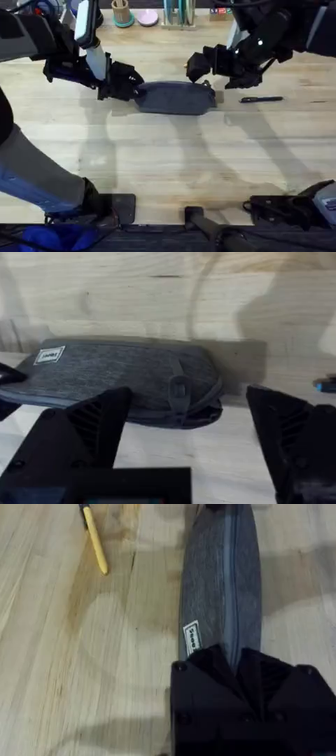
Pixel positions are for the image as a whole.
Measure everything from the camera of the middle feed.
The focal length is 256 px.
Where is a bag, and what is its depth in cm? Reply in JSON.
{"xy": [115, 378], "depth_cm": 23.1}
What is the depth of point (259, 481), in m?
0.304
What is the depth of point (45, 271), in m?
0.289
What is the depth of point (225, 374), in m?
0.270
